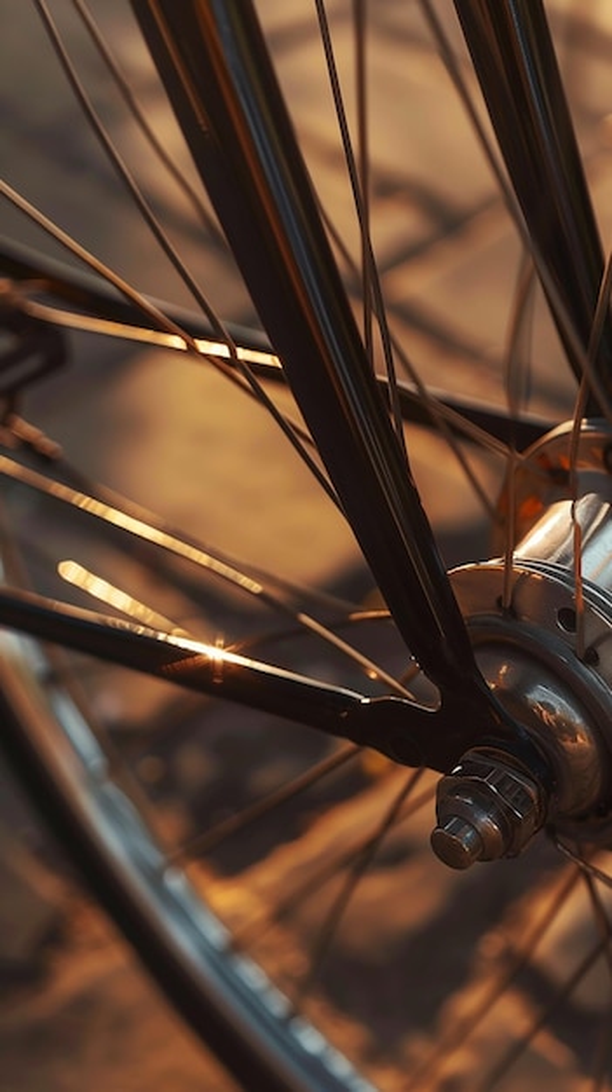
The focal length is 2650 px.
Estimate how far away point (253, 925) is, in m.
0.719
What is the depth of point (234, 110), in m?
0.438
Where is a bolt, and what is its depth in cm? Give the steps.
Location: (485, 810)
Opposite edges: (443, 860), (520, 770)
Size in the image = √((520 − 443)² + (860 − 770)²) = 118 px
Real size ≈ 2.2 cm
Distance from the camera = focal length × real size ÷ size in the image = 2650 × 2.2 ÷ 118 = 49.4 cm
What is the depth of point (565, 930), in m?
0.713
